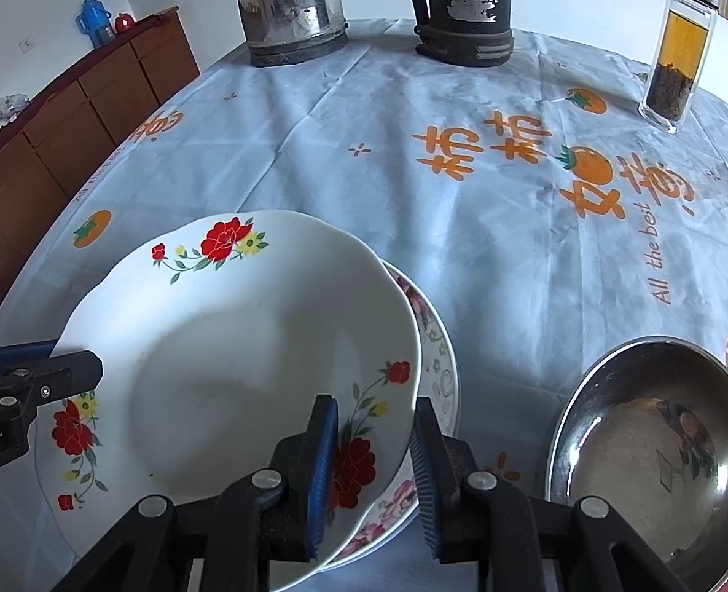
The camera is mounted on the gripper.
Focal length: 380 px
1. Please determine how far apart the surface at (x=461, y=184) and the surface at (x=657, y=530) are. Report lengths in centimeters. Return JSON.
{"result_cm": 27.1}
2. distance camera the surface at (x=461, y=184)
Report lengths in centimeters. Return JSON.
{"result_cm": 28.3}
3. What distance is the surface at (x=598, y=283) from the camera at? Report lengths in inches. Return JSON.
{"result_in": 8.7}
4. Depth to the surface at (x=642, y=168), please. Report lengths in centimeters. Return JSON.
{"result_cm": 28.2}
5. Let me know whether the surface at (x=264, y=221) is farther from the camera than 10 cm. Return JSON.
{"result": true}
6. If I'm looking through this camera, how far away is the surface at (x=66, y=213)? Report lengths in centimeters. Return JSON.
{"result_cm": 36.1}
